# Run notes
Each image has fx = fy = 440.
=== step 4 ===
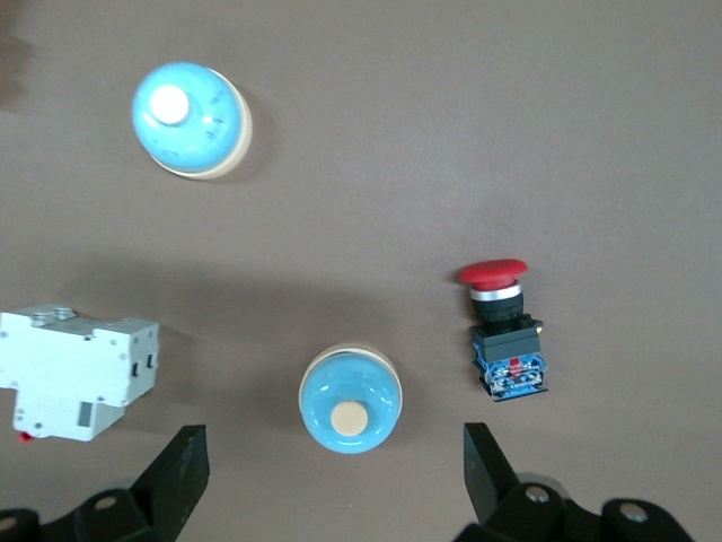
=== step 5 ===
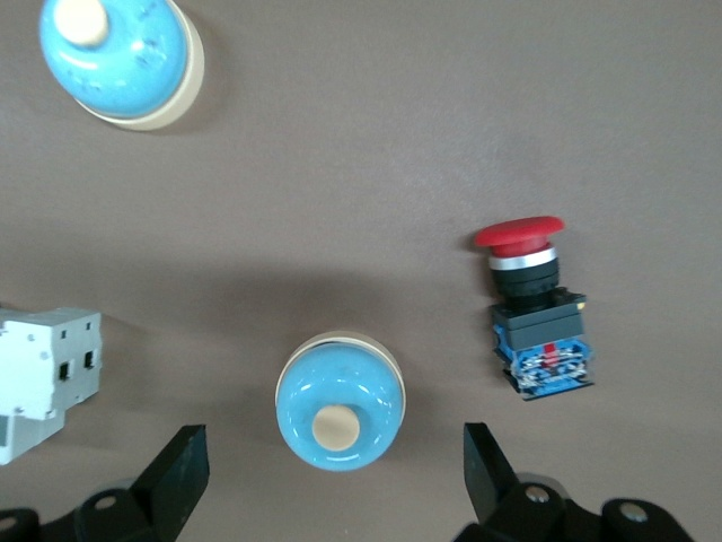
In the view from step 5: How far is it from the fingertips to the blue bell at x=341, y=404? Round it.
2 cm
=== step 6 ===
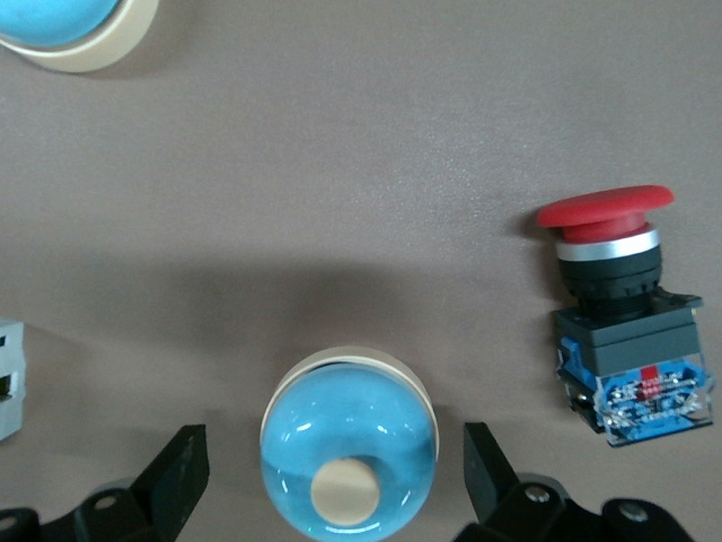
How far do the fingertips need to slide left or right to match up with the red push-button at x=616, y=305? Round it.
right: 9 cm
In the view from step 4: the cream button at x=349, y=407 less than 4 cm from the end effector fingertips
no
